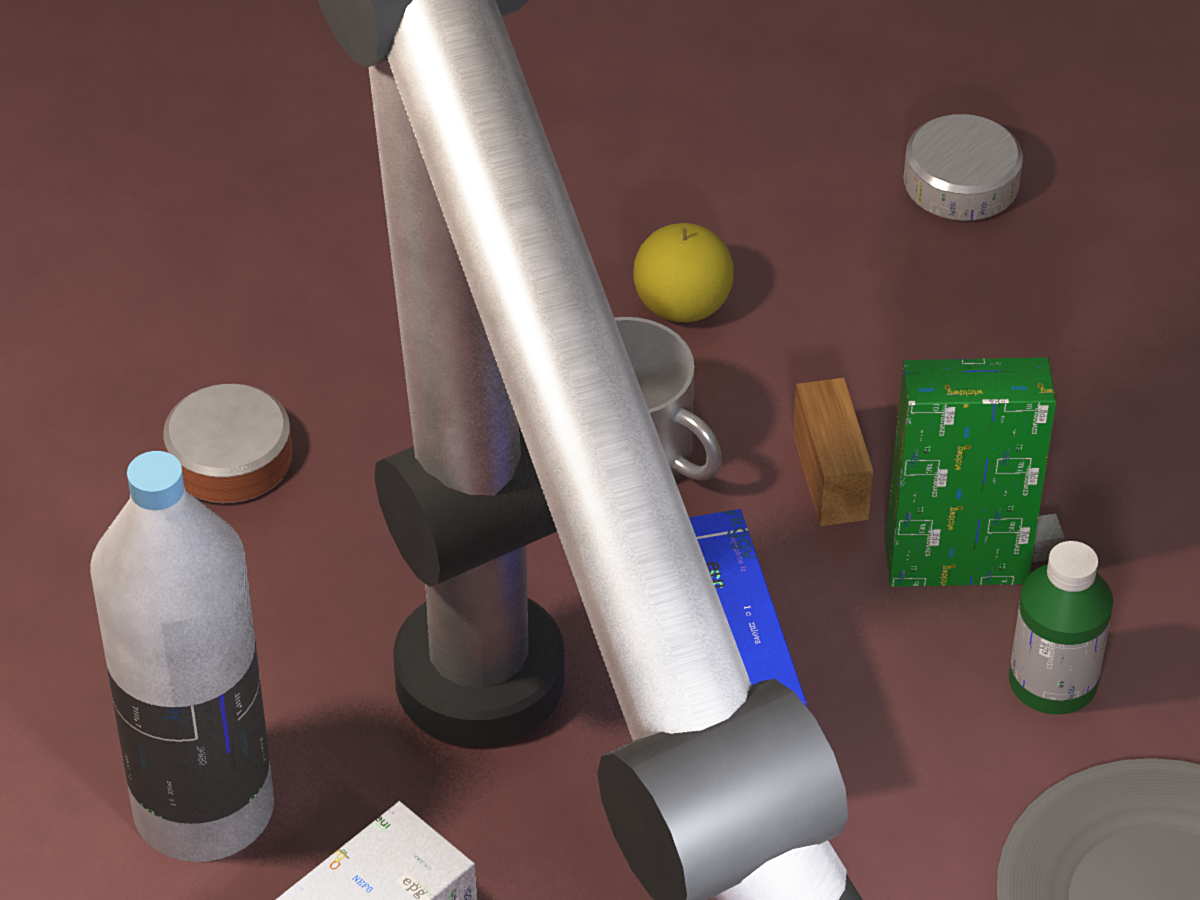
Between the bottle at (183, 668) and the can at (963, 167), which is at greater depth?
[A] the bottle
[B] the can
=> B
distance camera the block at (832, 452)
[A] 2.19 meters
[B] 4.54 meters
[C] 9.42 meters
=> A
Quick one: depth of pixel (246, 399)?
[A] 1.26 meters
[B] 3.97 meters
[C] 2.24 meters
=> C
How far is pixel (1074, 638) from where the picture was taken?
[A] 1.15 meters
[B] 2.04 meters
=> B
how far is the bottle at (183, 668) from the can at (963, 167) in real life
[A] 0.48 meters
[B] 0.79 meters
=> B
